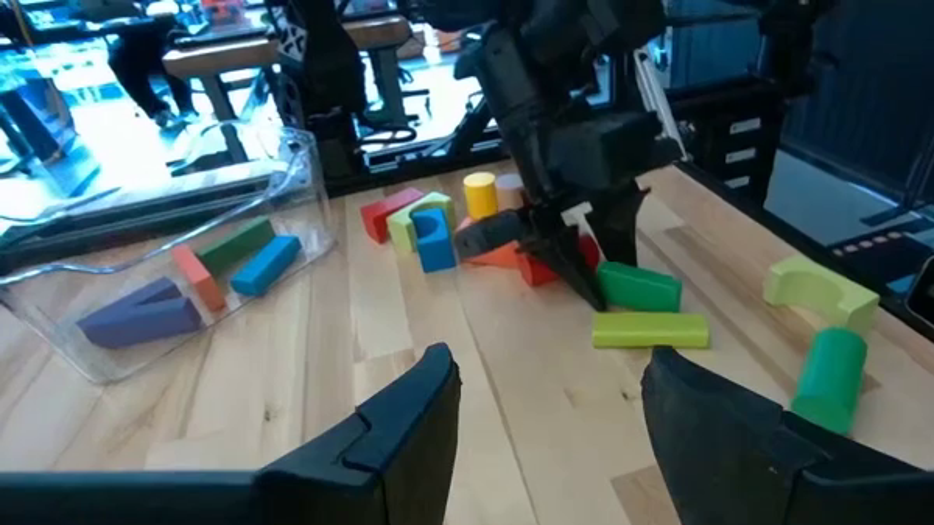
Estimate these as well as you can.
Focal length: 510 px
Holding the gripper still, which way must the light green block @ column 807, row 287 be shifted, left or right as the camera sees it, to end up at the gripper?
left
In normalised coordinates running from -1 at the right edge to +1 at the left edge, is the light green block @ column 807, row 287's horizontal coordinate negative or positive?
negative
